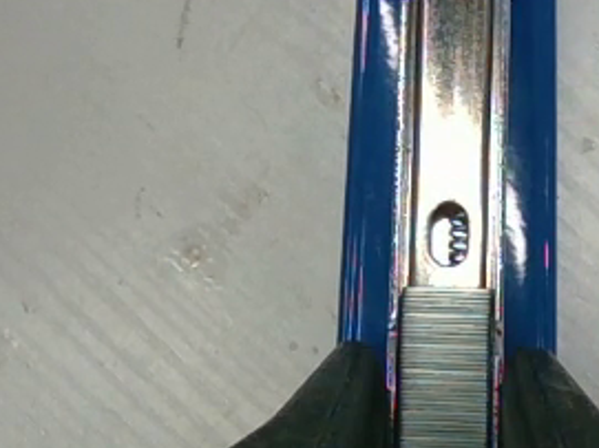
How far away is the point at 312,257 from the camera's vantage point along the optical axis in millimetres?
167

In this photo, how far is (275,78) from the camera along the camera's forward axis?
172mm

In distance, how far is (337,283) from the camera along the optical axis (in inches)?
6.50

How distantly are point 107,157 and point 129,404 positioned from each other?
0.043m

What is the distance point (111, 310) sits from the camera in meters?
0.173

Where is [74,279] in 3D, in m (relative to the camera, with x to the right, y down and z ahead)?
(-0.038, 0.010, 0.175)

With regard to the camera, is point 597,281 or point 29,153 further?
point 29,153

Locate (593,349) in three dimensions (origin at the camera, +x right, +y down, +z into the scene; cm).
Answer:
(4.9, 2.1, 15.5)

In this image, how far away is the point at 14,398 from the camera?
6.87 inches

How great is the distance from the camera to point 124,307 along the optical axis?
0.172 metres

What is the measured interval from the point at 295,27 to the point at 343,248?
0.044 m

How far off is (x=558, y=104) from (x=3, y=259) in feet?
0.329

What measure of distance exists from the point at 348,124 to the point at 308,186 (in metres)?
0.013

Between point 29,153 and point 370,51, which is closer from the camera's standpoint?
point 370,51

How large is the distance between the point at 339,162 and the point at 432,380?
0.155 ft

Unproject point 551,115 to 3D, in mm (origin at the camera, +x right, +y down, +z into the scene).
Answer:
(40, -17, 148)

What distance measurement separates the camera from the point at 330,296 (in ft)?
0.541

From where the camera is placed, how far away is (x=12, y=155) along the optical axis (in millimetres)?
180

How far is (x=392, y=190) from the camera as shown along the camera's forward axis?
0.147 meters
